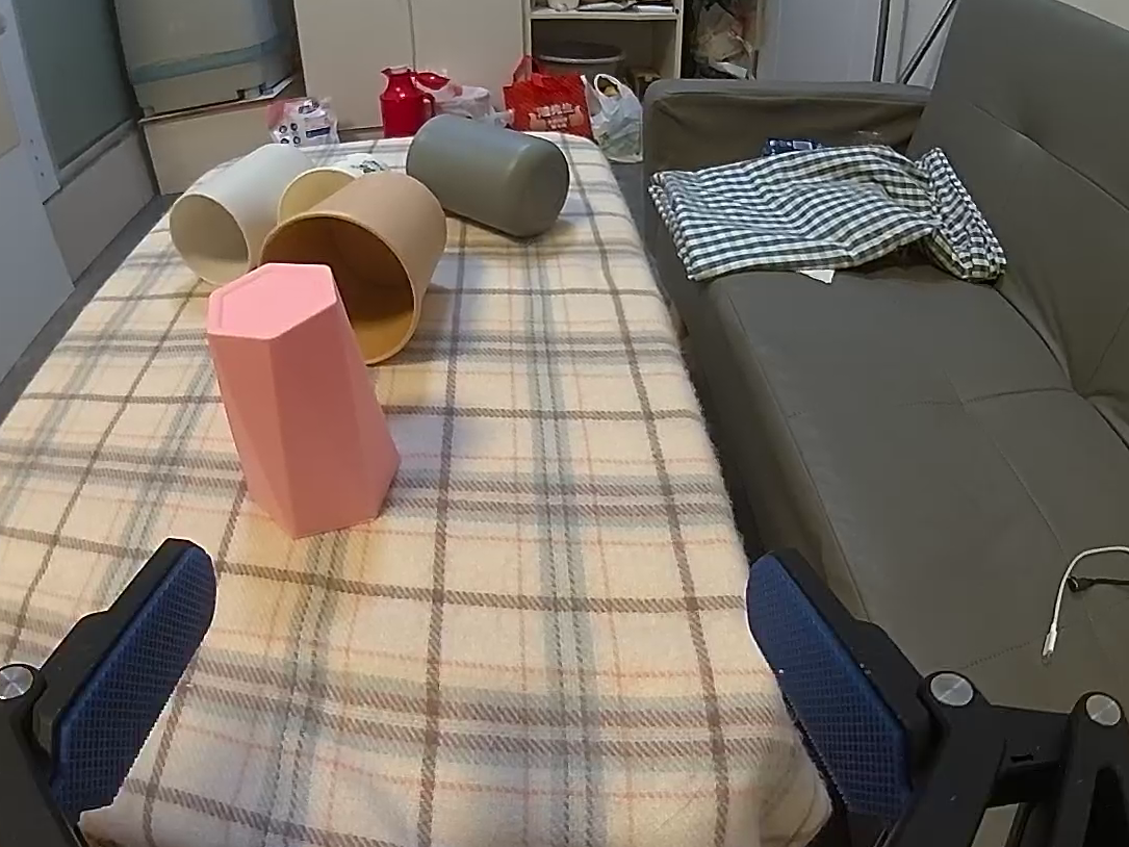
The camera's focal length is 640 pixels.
If a cord tied at the lens exactly reached the pink hexagonal cup at (307,421), would it be too short for the white cup at (226,206)?
A: no
B: yes
-> B: yes
In a nearest-first ordering of the pink hexagonal cup at (307,421) and the white cup at (226,206) by distance from the camera, would placing the white cup at (226,206) second be wrong or correct?
A: correct
B: wrong
-> A: correct
Pulling the white cup at (226,206) to centre it in the picture: is the trailing edge its right or left side?
A: left
B: right
-> A: left
If your eyes travel down the frame, which of the pink hexagonal cup at (307,421) or the tan cup at (382,229) is the final one they meet?
A: the pink hexagonal cup
B: the tan cup
-> A: the pink hexagonal cup
If the white cup at (226,206) were pushed to the right in the image, would it end up nearer the photo's centre?
A: yes
B: no
-> A: yes
